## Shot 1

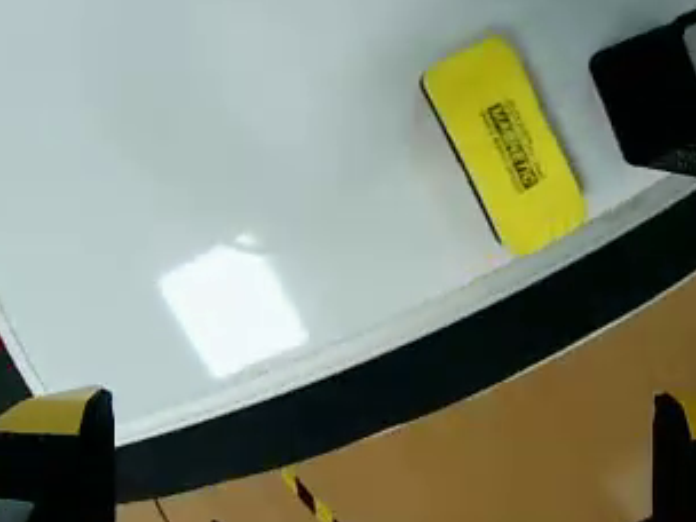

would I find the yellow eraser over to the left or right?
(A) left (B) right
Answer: B
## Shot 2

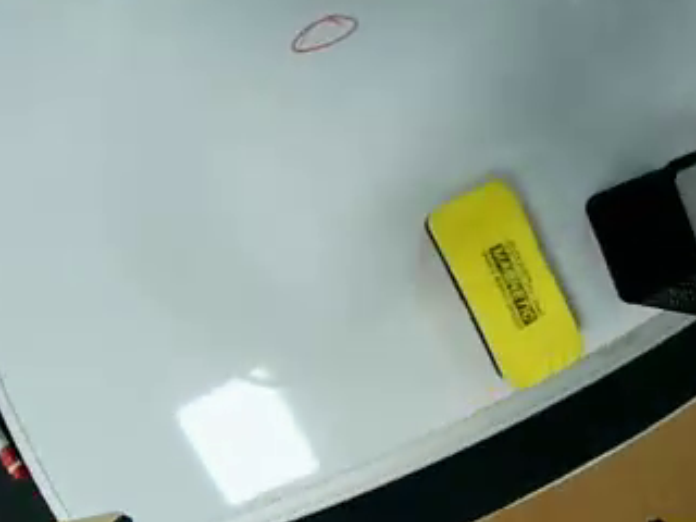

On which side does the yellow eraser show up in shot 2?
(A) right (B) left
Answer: A
